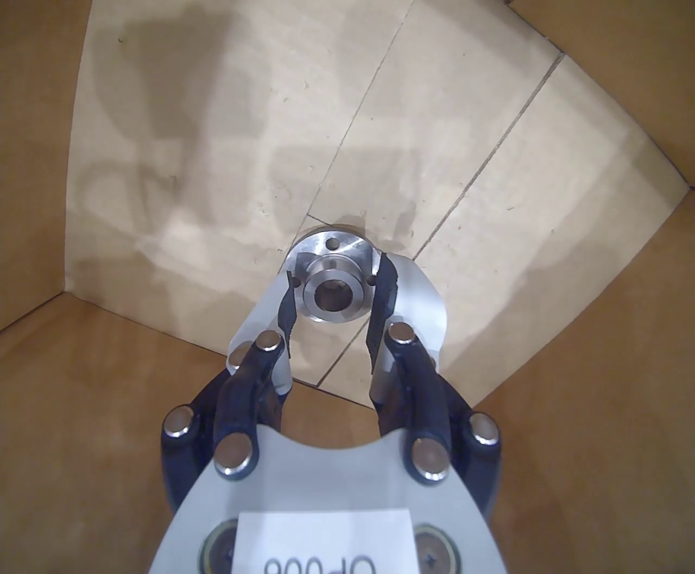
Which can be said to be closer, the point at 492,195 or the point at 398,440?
the point at 398,440

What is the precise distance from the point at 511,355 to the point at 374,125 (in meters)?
0.165

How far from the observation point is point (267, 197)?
125 mm

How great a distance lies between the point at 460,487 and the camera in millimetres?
53

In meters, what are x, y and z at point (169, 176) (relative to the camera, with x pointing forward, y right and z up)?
(0.122, -0.078, 0.050)

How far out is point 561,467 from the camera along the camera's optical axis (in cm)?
12.6

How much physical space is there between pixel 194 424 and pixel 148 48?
142 mm

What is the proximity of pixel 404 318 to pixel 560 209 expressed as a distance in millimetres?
107

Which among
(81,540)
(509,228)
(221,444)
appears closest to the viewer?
(221,444)

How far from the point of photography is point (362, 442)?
16.9 cm

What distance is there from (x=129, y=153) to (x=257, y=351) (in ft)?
0.374

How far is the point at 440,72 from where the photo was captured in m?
0.099

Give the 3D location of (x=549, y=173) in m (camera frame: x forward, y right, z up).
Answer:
(0.115, 0.103, 0.051)

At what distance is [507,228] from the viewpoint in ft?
0.419

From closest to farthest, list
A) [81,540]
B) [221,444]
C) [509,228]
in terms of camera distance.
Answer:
[221,444]
[81,540]
[509,228]

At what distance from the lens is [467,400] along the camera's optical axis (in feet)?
0.618

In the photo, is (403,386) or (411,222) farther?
(411,222)

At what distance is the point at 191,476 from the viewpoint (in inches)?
2.38

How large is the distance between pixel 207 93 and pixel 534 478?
256mm

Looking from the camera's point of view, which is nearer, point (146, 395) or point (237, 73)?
point (237, 73)

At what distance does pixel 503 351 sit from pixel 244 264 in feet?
0.559

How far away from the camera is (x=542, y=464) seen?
135 mm

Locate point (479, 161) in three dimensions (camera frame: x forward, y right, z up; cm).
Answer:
(11.4, 6.7, 5.4)
